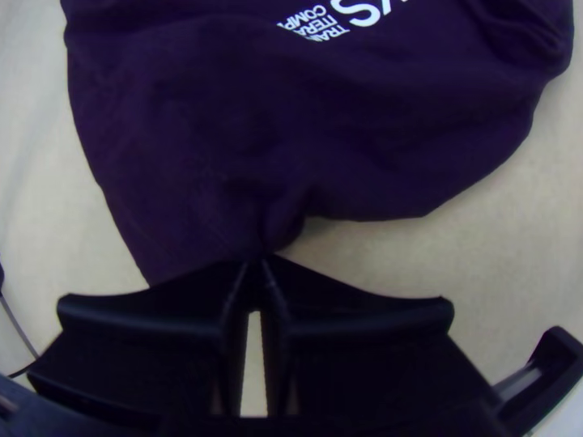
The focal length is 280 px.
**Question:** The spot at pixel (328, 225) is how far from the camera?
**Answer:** 13.3 centimeters

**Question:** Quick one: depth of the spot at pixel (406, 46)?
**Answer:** 11.0 centimeters

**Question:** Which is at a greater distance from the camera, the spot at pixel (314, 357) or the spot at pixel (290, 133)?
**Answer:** The spot at pixel (290, 133)

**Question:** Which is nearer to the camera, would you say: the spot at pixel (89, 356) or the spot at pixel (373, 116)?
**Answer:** The spot at pixel (89, 356)

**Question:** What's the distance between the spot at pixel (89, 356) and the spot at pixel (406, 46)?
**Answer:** 15.8 centimeters

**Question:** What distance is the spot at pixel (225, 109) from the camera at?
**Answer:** 11.6 centimeters

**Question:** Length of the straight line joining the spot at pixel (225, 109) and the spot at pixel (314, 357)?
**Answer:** 10.9 centimeters

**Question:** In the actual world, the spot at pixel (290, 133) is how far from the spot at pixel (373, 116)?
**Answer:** 3.8 centimeters

